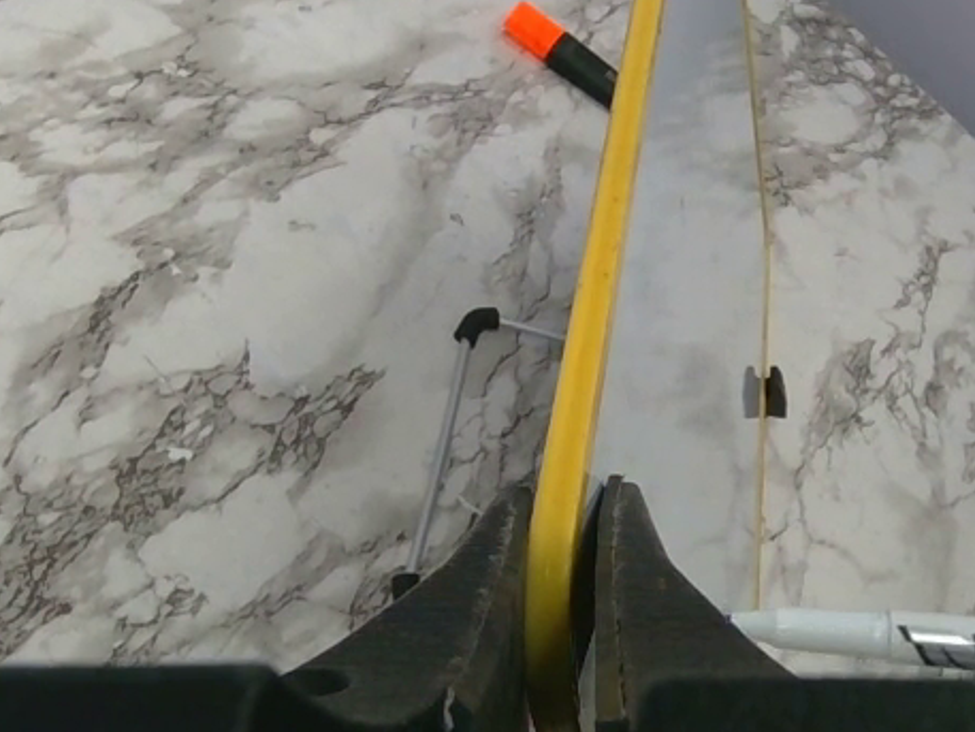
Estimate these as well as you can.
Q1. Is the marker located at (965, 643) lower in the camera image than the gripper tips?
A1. Yes.

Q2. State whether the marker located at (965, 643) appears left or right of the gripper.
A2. From what I can see, right.

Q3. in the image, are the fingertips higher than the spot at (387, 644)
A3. Yes.

